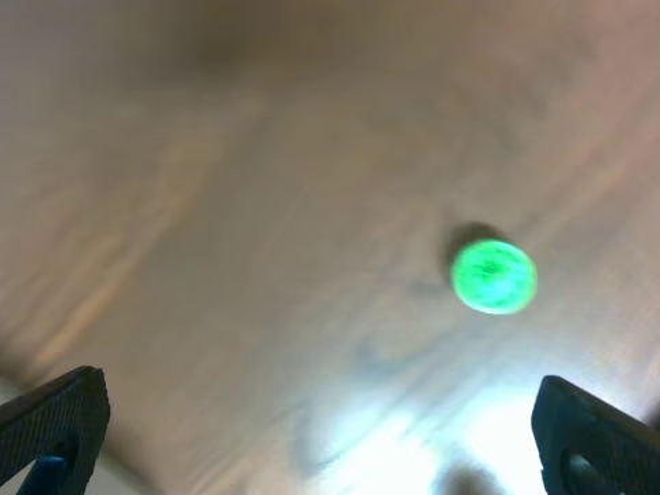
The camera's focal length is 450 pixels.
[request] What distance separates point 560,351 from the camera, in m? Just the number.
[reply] 0.338
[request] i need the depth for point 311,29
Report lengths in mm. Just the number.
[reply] 343
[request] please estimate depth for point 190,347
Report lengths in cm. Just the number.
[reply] 36.1
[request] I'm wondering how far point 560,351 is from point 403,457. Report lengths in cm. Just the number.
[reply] 14.4
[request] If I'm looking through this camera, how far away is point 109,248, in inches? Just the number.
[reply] 14.3
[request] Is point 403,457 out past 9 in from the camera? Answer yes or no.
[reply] yes
